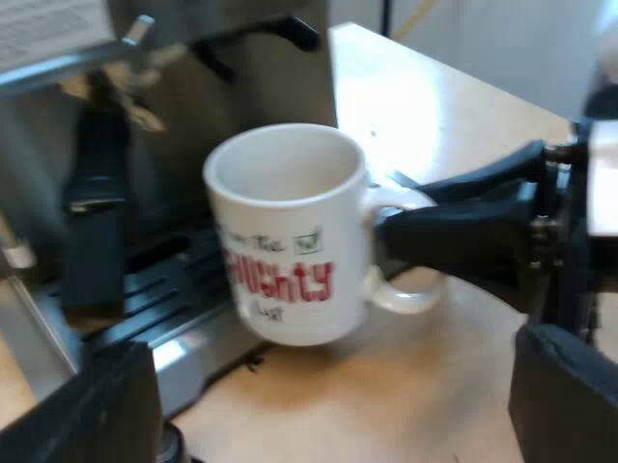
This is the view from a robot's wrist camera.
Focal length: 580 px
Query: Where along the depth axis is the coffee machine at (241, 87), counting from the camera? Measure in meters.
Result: 0.433
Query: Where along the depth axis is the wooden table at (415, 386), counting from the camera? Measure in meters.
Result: 0.400
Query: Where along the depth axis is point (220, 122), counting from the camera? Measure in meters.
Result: 0.435
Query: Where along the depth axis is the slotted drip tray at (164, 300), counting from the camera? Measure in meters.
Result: 0.377
